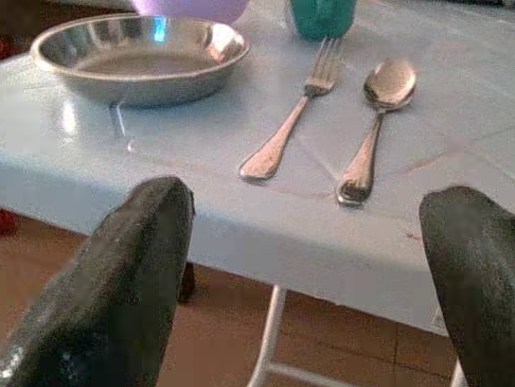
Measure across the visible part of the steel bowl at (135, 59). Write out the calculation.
Real span ≈ 13.9 cm
Opposite edges: (34, 59), (240, 59)
Span in pixels = 240 − 34 = 206 px
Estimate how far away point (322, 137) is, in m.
0.28
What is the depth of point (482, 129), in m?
0.31
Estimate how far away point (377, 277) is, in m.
0.20
